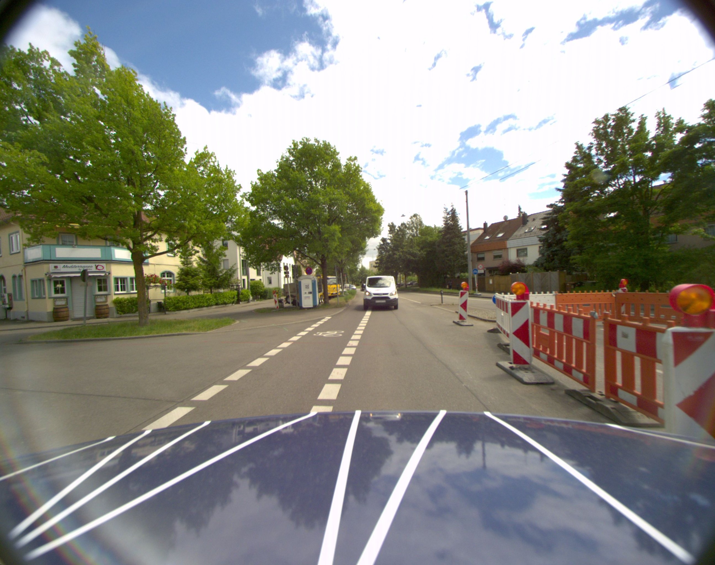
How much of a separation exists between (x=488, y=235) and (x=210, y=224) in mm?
40422

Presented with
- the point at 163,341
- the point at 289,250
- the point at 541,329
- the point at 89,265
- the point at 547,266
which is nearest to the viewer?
the point at 541,329

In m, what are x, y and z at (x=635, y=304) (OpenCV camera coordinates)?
(8.46, 0.60, 7.67)

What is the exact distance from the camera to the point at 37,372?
229 inches

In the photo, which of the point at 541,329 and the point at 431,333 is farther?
the point at 431,333

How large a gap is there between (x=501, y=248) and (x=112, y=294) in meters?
42.0

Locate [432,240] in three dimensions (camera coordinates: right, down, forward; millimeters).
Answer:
(12998, -7814, 44258)

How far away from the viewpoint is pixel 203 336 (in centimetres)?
885

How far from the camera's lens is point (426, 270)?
4885 cm

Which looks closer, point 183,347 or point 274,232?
point 183,347

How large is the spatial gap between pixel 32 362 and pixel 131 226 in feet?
21.6

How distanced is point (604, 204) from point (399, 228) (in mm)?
43677

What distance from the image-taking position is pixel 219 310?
2287 cm

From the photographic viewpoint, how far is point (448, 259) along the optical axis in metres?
39.6

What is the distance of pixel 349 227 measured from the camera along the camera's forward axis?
15.8 m

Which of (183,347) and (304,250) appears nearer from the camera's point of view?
(183,347)

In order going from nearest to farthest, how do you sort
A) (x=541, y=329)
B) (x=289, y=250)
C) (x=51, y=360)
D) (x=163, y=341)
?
(x=541, y=329) < (x=51, y=360) < (x=163, y=341) < (x=289, y=250)

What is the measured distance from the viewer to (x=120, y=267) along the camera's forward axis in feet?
60.2

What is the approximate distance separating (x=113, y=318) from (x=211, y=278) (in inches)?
297

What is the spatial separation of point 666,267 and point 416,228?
66644 mm

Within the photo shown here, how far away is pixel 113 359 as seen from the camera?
6535mm

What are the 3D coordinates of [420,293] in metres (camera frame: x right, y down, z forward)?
(10.21, 1.30, 41.51)

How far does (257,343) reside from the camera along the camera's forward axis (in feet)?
24.7
